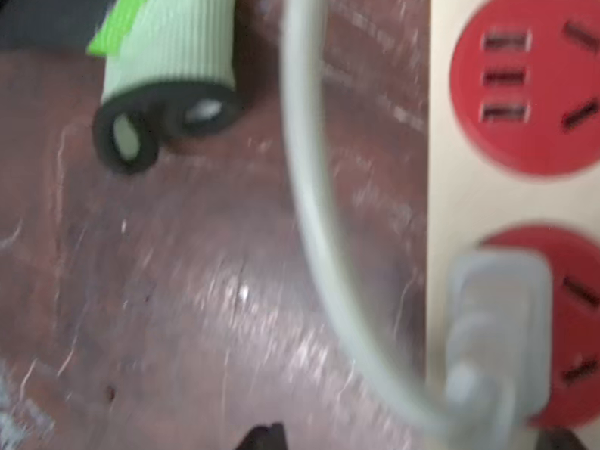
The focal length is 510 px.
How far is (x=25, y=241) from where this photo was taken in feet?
0.63

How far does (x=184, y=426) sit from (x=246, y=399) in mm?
23

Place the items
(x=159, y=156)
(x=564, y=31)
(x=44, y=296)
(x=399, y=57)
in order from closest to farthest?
(x=564, y=31), (x=399, y=57), (x=159, y=156), (x=44, y=296)

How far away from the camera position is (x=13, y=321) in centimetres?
19.6

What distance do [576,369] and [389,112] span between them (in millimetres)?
73

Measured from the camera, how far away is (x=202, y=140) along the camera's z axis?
159mm

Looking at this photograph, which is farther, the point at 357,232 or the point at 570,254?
the point at 357,232

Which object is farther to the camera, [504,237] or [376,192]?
[376,192]

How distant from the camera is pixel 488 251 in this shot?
3.72 inches

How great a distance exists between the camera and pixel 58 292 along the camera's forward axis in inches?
7.35

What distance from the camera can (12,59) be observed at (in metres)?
0.19

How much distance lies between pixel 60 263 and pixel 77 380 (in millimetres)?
35

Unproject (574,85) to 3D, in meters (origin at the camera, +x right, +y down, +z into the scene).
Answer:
(0.052, -0.024, 0.086)

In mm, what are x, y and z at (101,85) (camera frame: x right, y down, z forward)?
(-60, -42, 173)

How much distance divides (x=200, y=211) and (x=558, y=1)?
4.44 inches

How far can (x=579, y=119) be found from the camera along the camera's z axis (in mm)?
87

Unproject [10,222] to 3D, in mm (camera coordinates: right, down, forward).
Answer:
(-92, -3, 193)

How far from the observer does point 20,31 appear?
171 millimetres

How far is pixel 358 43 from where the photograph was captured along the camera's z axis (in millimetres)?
135

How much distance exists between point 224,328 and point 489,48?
107 mm

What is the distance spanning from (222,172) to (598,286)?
0.348ft

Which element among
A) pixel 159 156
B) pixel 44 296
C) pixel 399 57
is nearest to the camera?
pixel 399 57

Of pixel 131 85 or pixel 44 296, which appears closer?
pixel 131 85
